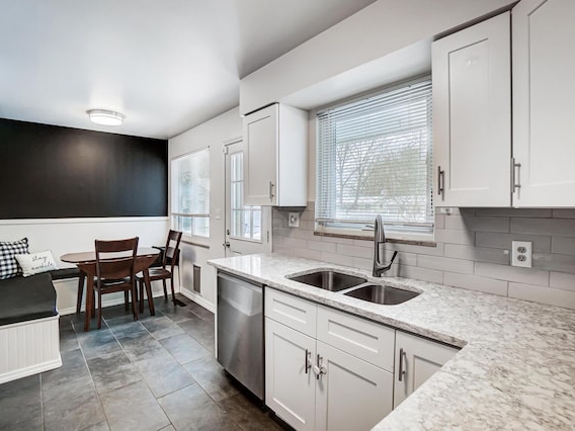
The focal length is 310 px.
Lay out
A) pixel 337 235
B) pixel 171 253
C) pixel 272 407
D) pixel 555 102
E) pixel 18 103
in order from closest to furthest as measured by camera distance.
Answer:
pixel 555 102, pixel 272 407, pixel 337 235, pixel 18 103, pixel 171 253

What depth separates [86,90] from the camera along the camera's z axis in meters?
2.96

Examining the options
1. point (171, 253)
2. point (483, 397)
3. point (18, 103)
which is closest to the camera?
point (483, 397)

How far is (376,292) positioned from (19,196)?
4.58 metres

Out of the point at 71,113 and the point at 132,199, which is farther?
the point at 132,199

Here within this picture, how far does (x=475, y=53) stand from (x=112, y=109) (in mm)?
3613

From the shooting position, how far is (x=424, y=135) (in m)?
1.87

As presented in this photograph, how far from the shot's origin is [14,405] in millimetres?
2184

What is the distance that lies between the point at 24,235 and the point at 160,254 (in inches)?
64.8

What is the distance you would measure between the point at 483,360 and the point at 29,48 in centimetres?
311

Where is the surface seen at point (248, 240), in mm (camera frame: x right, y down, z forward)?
(-415, 267, 3345)

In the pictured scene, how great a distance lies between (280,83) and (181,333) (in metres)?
2.69

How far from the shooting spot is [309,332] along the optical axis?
1656 mm

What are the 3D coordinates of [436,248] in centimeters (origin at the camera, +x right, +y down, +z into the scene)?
(86, 19, 176)

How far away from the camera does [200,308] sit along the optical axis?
4.13m

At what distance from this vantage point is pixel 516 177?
1210 mm

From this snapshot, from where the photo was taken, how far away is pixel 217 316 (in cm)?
246

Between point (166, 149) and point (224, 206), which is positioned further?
point (166, 149)

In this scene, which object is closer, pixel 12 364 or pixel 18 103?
pixel 12 364

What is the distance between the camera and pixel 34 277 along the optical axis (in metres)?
3.64

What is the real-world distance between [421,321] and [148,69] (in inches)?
103

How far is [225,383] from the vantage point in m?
2.38

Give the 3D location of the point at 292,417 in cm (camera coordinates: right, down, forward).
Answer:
(3, 115, 177)
